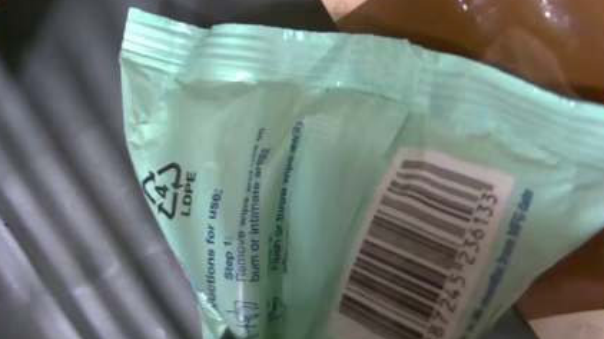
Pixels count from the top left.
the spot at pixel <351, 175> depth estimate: 3.1 in
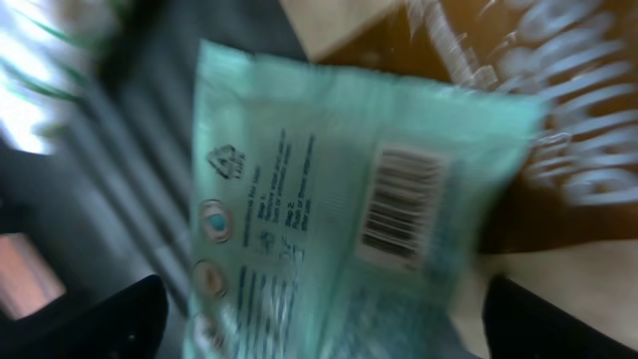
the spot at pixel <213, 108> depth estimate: 3.8 in
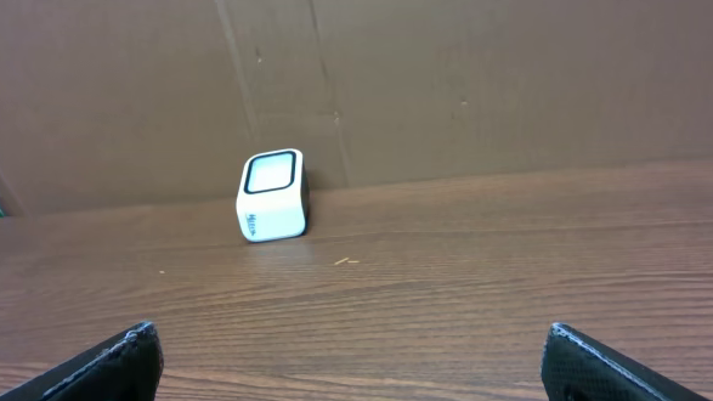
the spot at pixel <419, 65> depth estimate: 22.0 in
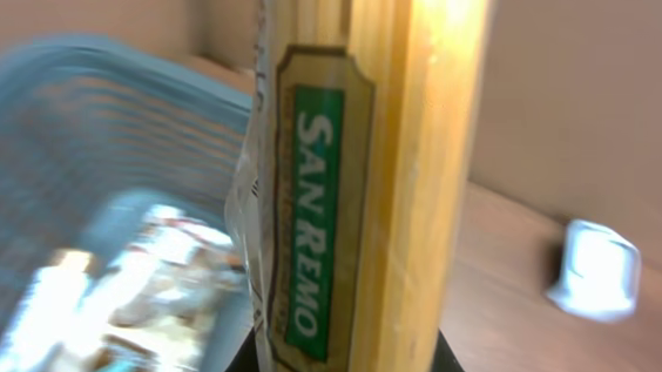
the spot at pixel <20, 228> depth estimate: 16.1 in
